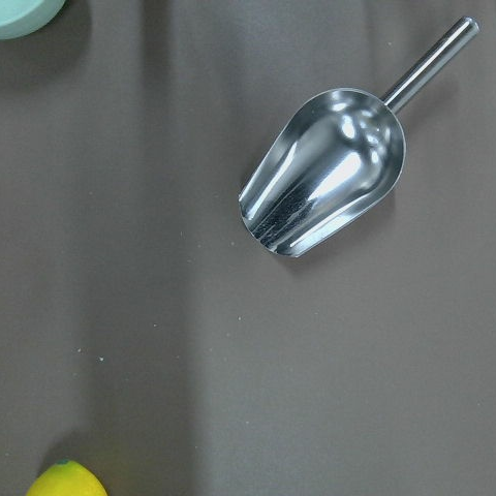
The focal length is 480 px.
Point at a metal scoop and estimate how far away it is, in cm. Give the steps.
Position in the image: (334, 160)
Edge pixels: (324, 93), (403, 163)
Span in the image = √((403 - 324)² + (163 - 93)²) = 106 px
Physical span ≈ 8.3 cm
Depth = focal length · physical span / span in the image = 480 · 8.3 / 106 = 37.6 cm
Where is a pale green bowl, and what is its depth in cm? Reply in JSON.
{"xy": [8, 23], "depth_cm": 35.0}
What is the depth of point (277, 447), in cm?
39.6
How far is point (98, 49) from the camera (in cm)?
40.5
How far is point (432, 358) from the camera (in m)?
0.406
